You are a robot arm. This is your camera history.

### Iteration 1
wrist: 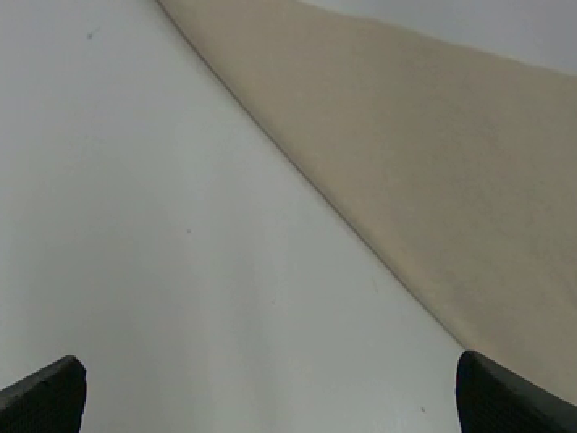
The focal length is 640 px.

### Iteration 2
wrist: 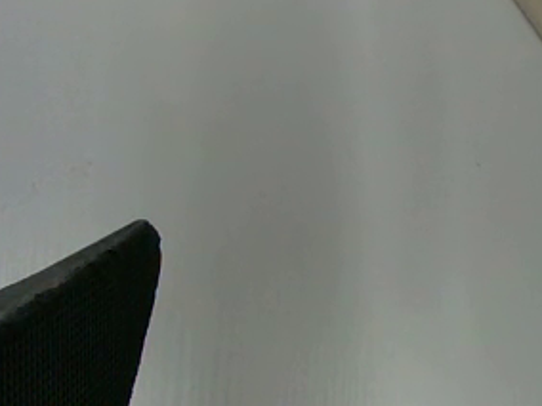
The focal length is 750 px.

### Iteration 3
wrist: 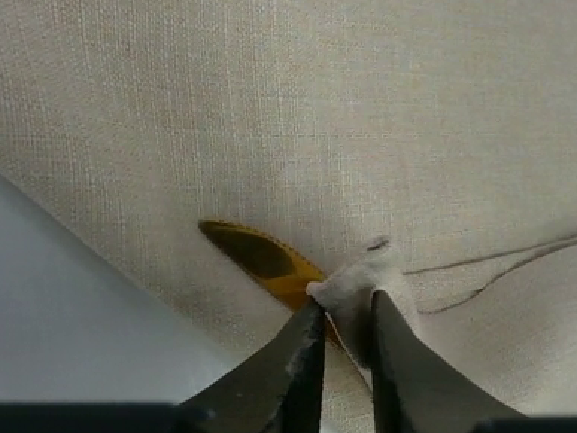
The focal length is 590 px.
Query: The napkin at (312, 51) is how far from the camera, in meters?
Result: Roughly 0.177 m
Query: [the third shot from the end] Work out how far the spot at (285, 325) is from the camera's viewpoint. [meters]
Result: Roughly 0.436 m
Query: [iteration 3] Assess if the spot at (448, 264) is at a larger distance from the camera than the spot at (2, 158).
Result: Yes
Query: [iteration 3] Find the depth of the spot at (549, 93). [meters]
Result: Roughly 0.231 m
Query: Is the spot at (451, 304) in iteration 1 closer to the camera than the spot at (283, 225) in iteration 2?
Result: No
